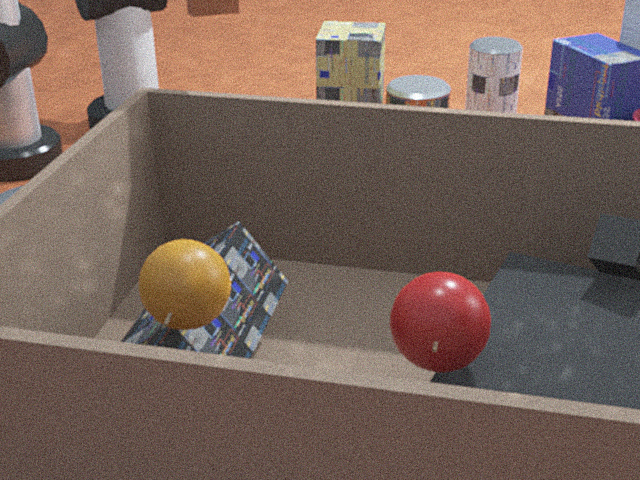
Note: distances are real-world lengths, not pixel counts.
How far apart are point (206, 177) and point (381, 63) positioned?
245 millimetres

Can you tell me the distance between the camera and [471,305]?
1.950ft

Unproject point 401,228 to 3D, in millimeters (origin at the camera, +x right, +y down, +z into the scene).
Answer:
(77, -11, 847)

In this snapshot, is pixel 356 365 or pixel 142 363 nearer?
pixel 142 363

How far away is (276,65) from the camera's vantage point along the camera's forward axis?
1.445 metres

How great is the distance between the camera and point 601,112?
946mm

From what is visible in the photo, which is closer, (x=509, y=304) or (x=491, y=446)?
(x=491, y=446)

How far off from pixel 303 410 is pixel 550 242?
42.3cm

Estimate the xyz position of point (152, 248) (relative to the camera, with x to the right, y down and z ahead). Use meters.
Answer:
(-0.166, 0.008, 0.888)

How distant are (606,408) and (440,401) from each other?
80 mm

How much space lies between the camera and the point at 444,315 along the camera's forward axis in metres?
0.588

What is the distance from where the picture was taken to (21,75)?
3.417ft

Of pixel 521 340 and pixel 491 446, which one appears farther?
pixel 521 340

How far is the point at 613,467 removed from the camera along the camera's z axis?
0.440 m

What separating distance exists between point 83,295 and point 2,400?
242mm

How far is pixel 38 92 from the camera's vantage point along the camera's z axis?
4.410ft

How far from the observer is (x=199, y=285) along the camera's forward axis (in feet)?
1.925
